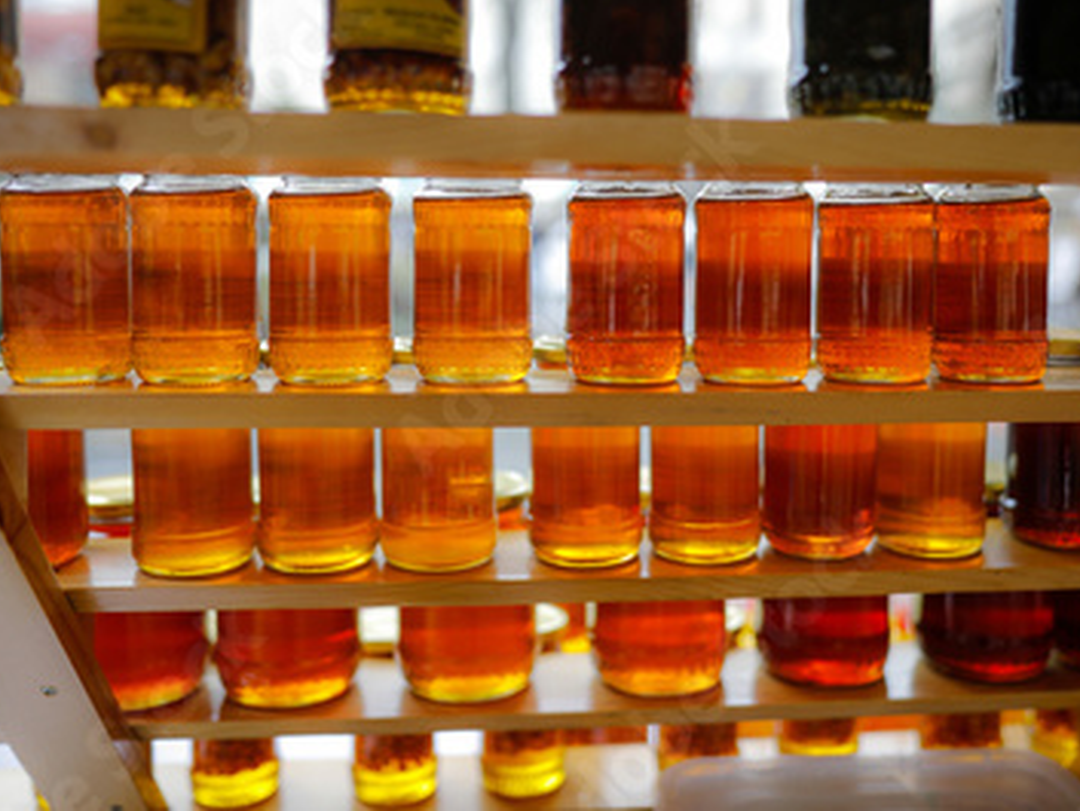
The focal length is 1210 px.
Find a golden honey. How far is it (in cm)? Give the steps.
Pixel: (328, 280)
Opposite edges: (328, 179), (328, 381)
Apparent size = 381 − 179 = 202 px
Physical size ≈ 12.8 cm
Depth = focal length × physical size / apparent size = 1210 × 12.8 / 202 = 76.7 cm
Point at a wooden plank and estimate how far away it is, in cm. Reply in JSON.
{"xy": [653, 402], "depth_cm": 72.0}
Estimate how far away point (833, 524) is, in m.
0.808
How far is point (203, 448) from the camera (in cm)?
76.8
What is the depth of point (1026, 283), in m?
0.798
